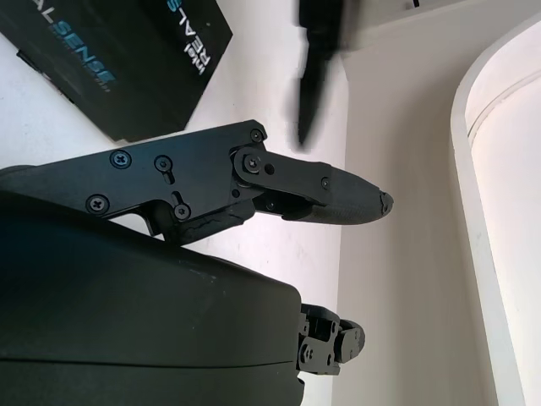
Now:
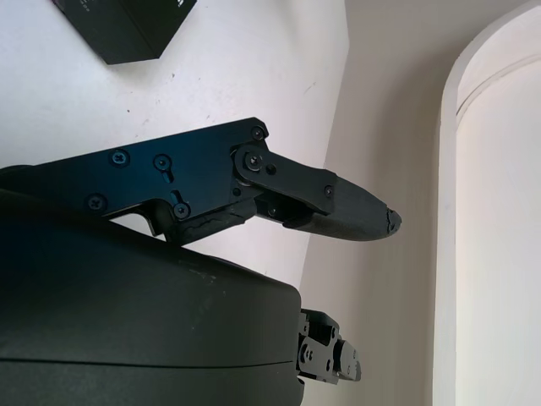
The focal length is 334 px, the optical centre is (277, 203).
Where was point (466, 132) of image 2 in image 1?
[480, 156]
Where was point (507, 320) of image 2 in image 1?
out of view
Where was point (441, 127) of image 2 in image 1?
[456, 154]
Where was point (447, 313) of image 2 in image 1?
[503, 353]
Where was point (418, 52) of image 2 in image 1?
[416, 85]
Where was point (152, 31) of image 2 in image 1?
[173, 105]
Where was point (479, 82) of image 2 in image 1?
[484, 106]
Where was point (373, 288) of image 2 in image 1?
[412, 331]
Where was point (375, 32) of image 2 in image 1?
[371, 72]
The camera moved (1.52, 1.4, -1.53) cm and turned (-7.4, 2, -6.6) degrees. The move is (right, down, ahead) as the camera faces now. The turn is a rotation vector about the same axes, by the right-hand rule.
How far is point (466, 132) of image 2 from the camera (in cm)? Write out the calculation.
Same point in image 1: (480, 156)
Lens distortion: small
With the camera's turn undone = (480, 156) rotated by (7.4, -2, 6.6) degrees = (475, 136)
Shift in x = 475 - 466 = 9 px, too small to triangulate
Depth: about 83.9 cm
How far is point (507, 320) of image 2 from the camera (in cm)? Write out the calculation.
Same point in image 1: out of view, so can't triangulate
Depth: about 65.5 cm
